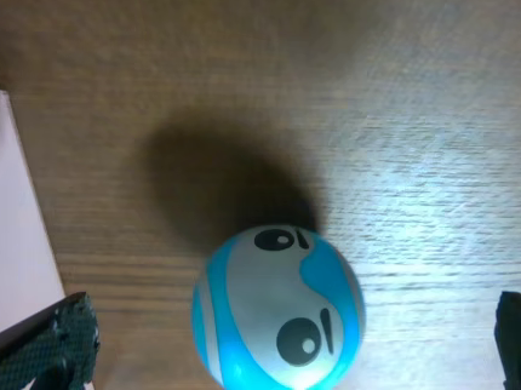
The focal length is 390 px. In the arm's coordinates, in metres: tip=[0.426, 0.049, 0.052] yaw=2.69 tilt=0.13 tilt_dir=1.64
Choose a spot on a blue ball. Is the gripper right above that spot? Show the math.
Blue ball: at (278, 316)
Going straight down, the gripper lands at: (279, 231)
Error right in the image ≈ -0.001 m
Error up in the image ≈ -0.012 m
Image right, in the arm's axes = (cos(yaw), sin(yaw)) = (cos(2.69), sin(2.69)) = (-0.900, 0.436)
Image up, in the arm's axes = (-sin(yaw), cos(yaw)) = (-0.436, -0.900)
Move = error right * image right + error up * image up = -0.001 * (-0.900, 0.436) + (-0.012) * (-0.436, -0.900) = (0.006, 0.010) m
New position = tip + move = (0.426, 0.049) + (0.006, 0.010) = (0.432, 0.059) m
Length of the move = sqrt(0.006^2 + 0.010^2) = 0.012 m
Lined up (within 0.02 m)? 0.012 < 0.02, so yes
